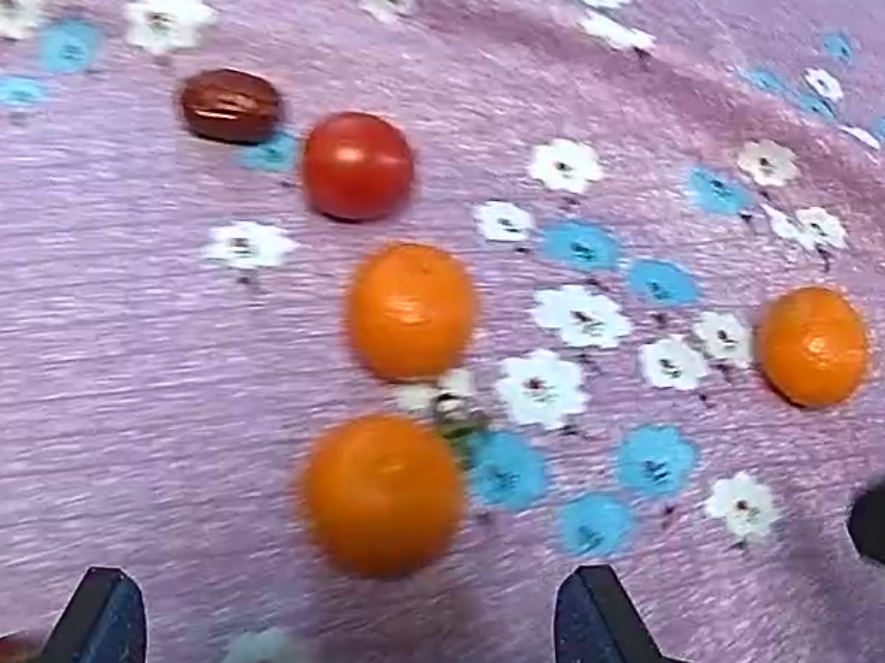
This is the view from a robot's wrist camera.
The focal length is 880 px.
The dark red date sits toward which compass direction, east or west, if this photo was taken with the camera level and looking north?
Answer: west
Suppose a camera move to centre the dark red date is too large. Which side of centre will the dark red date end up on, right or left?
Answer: right
